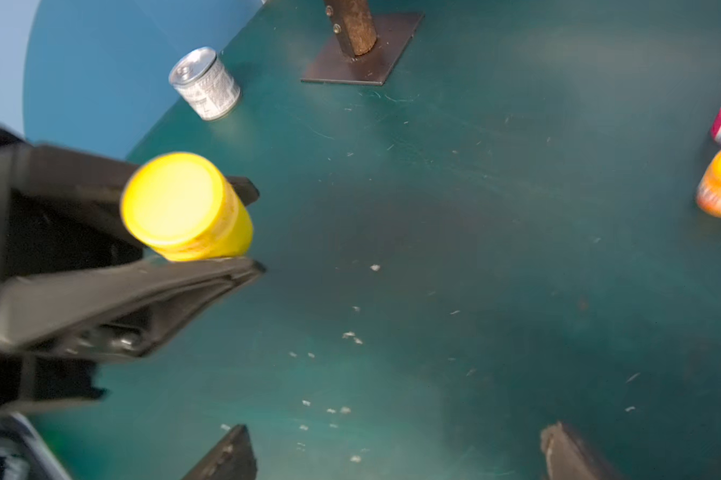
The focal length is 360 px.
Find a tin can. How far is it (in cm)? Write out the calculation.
Pixel: (199, 77)
Opposite edges: (186, 101), (224, 68)
Span in the image = sqrt((224 - 186)**2 + (101 - 68)**2) = 50 px
Physical span ~ 7.1 cm
Distance = focal length * physical span / span in the image = 360 * 7.1 / 50 = 51.1 cm
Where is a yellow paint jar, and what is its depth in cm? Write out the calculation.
Pixel: (181, 206)
Opposite edges: (180, 152), (190, 259)
Span in the image = sqrt((190 - 180)**2 + (259 - 152)**2) = 107 px
Physical span ~ 3.4 cm
Distance = focal length * physical span / span in the image = 360 * 3.4 / 107 = 11.4 cm
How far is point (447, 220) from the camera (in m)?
0.338
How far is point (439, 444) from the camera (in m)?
0.246
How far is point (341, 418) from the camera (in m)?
0.273
